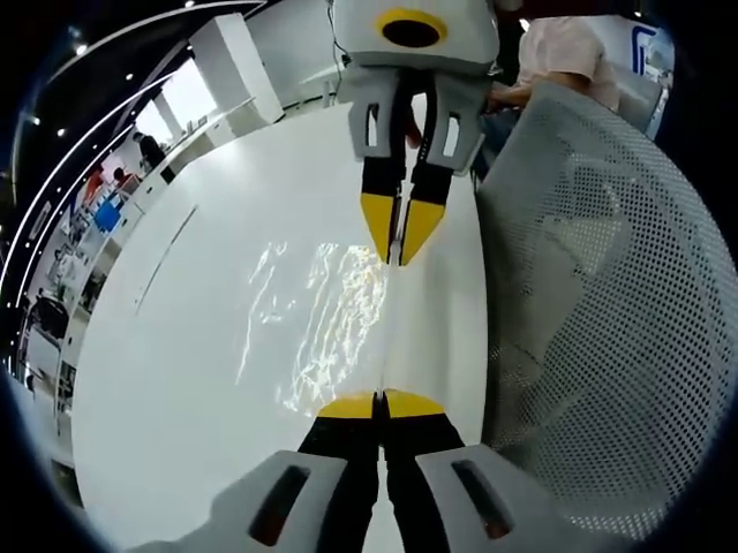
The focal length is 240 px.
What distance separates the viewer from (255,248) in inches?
11.66

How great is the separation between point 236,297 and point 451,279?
0.236 m

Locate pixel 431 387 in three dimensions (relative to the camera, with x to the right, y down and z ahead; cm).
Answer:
(4.1, 8.0, 16.2)

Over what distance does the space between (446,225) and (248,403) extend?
0.862 ft

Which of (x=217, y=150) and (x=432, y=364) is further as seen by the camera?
(x=217, y=150)

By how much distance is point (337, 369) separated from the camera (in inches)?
7.30

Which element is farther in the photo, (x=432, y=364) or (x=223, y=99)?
(x=223, y=99)

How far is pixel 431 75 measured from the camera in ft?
0.330

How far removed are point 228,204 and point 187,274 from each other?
0.165 meters

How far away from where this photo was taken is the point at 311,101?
143.25 inches

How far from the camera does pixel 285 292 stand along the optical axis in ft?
0.793

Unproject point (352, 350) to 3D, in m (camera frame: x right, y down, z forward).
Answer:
(-0.019, 0.059, 0.192)

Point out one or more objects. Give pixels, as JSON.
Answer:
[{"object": "white table", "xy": [163, 369]}, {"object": "white perforated mesh chair", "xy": [611, 288]}, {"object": "clear plastic zip bag", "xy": [328, 317]}]

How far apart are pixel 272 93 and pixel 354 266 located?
481.8 centimetres

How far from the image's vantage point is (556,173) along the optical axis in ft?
0.450

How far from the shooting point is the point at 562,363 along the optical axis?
0.114m

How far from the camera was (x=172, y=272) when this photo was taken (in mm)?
333

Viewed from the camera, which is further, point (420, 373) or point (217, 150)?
point (217, 150)
